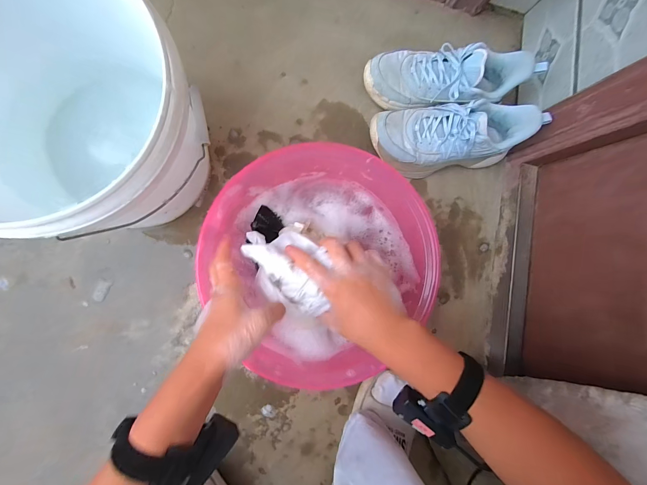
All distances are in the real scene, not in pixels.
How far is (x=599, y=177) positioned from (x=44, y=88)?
808mm

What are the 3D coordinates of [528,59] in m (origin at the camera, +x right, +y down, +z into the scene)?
(0.333, -0.297, 0.475)

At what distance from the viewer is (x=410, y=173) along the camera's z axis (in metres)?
0.546

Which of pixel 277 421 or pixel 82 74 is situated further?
pixel 277 421

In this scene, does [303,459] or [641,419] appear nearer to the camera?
[641,419]

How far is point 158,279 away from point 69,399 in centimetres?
22.7

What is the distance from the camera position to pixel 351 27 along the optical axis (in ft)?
1.791

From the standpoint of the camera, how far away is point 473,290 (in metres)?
0.583

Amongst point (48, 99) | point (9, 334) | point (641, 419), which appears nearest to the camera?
point (641, 419)

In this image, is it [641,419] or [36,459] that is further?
[36,459]

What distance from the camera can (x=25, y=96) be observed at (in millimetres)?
367

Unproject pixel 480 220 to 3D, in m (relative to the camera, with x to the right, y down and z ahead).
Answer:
(0.319, -0.045, 0.589)

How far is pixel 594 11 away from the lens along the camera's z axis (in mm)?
455

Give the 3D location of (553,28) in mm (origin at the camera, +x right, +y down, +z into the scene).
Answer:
(413, -383, 524)

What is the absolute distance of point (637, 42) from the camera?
0.393 metres

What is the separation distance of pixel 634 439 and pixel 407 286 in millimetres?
285

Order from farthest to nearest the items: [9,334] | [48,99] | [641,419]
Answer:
[9,334] → [48,99] → [641,419]

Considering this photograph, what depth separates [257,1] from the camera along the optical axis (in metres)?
0.515

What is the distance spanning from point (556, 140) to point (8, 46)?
772 millimetres

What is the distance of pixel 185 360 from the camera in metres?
0.277

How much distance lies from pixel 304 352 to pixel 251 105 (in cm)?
42.9

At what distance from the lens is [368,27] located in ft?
1.804

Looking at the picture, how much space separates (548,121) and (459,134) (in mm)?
143
